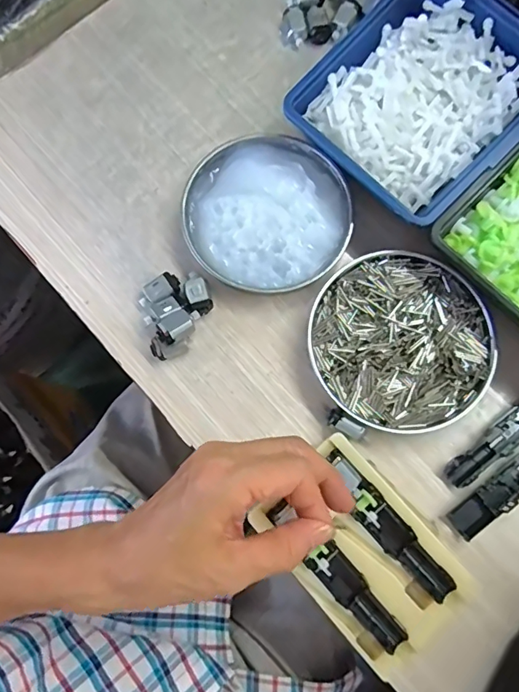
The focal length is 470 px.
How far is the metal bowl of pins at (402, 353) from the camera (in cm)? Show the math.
Edges: (307, 341), (496, 341)
Actual size ≈ 14.4 cm
Size in the image = 496 − 307 = 189 px
Distance = focal length × actual size ÷ size in the image = 470 × 14.4 ÷ 189 = 35.8 cm
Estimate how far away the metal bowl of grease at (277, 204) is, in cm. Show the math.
Edges: (181, 214), (352, 214)
Actual size ≈ 13.9 cm
Size in the image = 352 − 181 = 171 px
Distance = focal length × actual size ÷ size in the image = 470 × 13.9 ÷ 171 = 38.2 cm
